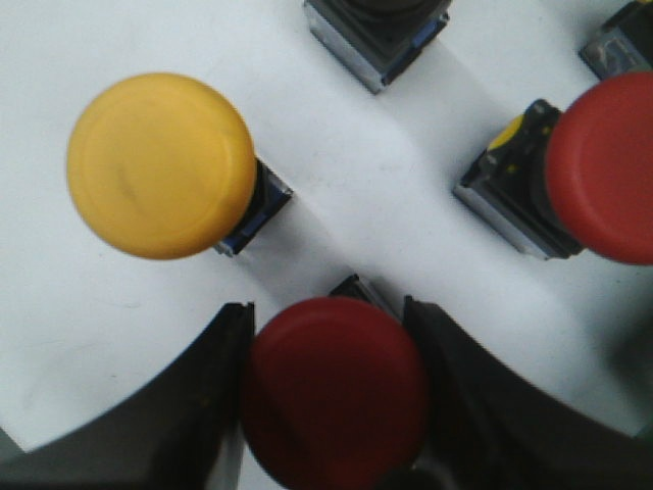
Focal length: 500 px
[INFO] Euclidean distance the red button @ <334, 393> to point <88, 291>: 0.118 meters
